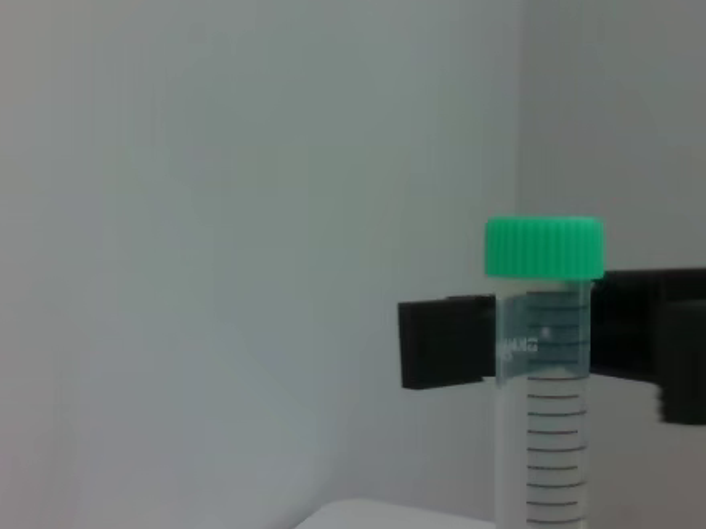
Hey, which is nearer the camera, point [153, 499] or point [321, 180]?
Should be point [153, 499].

Distance from camera to point [2, 465]: does it exceed 34 in?
no

Depth estimate for point [132, 287], please. Report lengths in inches.
I'd estimate 22.1 in.

